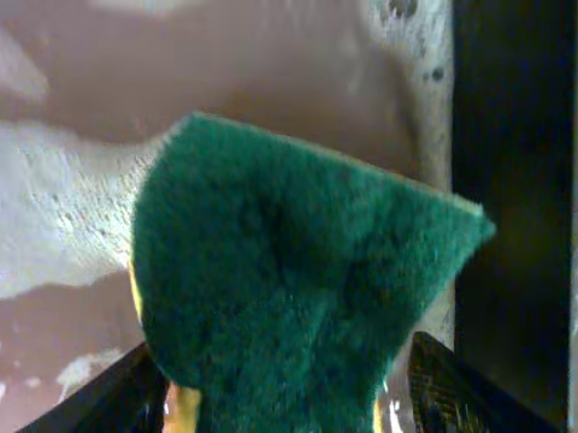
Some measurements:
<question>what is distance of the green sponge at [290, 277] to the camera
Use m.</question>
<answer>0.086 m</answer>
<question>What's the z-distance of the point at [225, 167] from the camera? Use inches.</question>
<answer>3.2 in</answer>
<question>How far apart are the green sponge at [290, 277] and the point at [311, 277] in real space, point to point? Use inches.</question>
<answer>0.2 in</answer>
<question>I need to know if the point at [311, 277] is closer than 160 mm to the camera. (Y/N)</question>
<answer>Y</answer>
